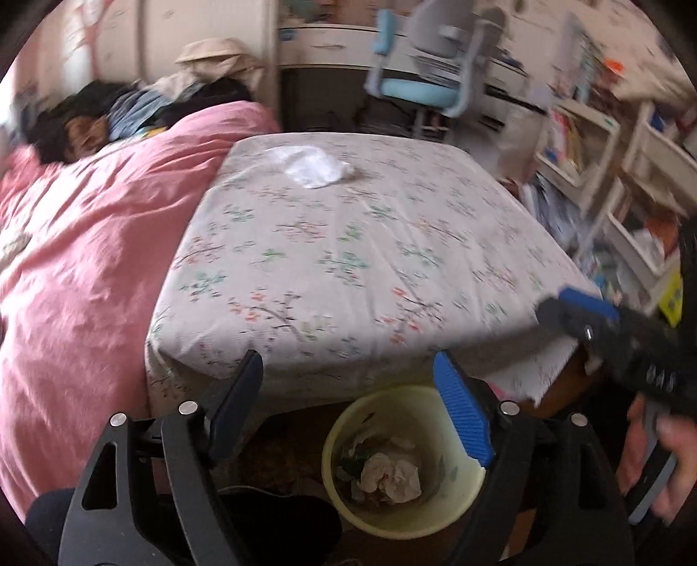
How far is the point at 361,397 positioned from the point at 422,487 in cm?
25.2

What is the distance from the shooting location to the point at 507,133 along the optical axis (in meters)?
0.745

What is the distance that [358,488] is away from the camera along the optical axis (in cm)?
38.0

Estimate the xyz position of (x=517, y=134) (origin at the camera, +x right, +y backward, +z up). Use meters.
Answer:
(0.639, -0.736, 0.558)

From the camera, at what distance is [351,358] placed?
0.203 m

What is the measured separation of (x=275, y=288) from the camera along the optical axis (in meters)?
0.220

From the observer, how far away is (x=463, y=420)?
0.079m

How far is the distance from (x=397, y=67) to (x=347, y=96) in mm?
547

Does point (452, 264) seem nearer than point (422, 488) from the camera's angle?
Yes

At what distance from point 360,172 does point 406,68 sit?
95.4 centimetres

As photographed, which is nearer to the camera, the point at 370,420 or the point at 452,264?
the point at 452,264

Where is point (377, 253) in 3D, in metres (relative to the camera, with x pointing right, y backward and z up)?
(0.031, -0.264, 0.030)

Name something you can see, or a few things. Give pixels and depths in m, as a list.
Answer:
- floral bedsheet [348, 261]: 0.252 m
- pale yellow bin [344, 505]: 0.233 m
- crumpled white plastic bag [312, 166]: 0.377 m

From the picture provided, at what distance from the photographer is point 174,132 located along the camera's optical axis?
1.409 ft

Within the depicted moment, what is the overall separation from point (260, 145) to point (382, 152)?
0.781ft

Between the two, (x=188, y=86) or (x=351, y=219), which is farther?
(x=188, y=86)

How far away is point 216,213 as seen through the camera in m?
0.296

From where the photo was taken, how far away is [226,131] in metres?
0.469
